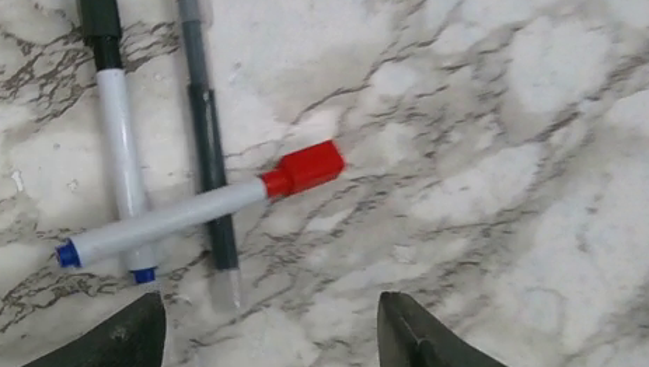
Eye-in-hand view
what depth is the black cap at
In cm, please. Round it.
Approx. 20 centimeters.
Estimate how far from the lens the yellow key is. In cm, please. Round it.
Not in frame.
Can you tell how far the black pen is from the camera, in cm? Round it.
Approx. 21 centimeters.
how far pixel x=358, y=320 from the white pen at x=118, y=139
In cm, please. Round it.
Approx. 11 centimeters.
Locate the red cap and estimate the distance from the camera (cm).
x=307, y=167, 22 centimeters
